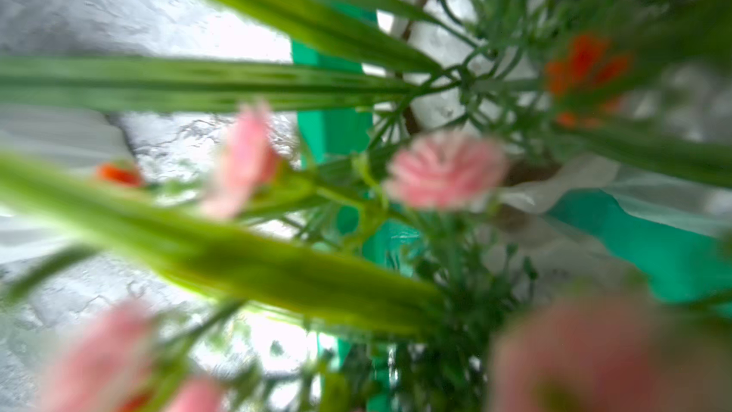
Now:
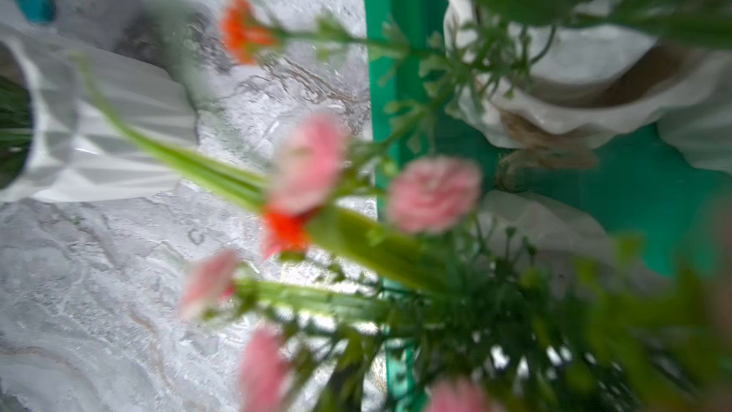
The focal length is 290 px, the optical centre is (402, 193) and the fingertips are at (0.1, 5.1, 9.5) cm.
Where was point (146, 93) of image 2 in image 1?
[76, 144]
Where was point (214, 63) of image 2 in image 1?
[154, 108]
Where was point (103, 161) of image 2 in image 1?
[14, 222]
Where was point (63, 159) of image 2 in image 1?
out of view
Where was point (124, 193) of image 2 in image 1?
[47, 250]
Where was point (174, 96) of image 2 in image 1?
[108, 142]
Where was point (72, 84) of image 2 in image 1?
out of view
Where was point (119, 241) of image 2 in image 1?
[50, 296]
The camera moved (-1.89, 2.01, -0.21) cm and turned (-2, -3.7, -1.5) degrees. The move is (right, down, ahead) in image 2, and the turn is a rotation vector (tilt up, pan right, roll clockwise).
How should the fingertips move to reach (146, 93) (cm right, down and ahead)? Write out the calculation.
Match in image 1: (76, 144)
Lens distortion: small, but non-square pixels can throw off triangulation
Depth by eye ≈ 18.1 cm
Right of the camera ≈ -16.0 cm
Down from the camera ≈ -5.8 cm
From the fingertips = (right, down, depth) − fingertips = (-16.0, -5.8, 18.1) − (0.1, 5.1, 9.5) = (-16.1, -10.9, 8.6) cm
Between the fingers? no
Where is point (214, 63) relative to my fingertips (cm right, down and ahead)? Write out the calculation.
Match in image 1: (154, 108)
Lens distortion: small, but non-square pixels can throw off triangulation
Depth by eye ≈ 20.4 cm
Right of the camera ≈ -13.3 cm
Down from the camera ≈ -8.5 cm
From the fingertips = (right, down, depth) − fingertips = (-13.3, -8.5, 20.4) − (0.1, 5.1, 9.5) = (-13.4, -13.6, 10.9) cm
Between the fingers? no
